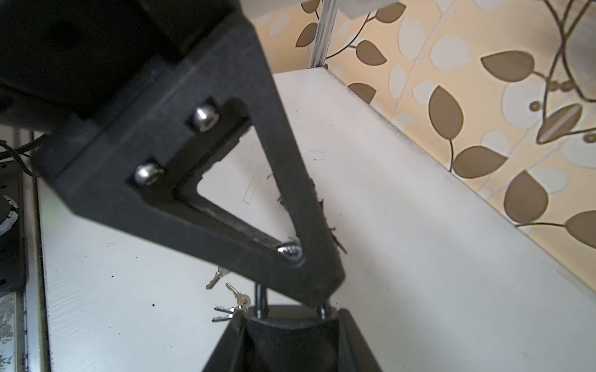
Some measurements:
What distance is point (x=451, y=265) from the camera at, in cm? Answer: 42.6 cm
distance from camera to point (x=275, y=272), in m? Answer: 0.078 m
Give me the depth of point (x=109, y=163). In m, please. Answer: 0.062 m
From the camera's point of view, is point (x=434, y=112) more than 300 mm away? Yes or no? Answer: yes
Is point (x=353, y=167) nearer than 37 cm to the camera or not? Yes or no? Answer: no
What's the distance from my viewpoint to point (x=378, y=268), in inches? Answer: 15.5 in
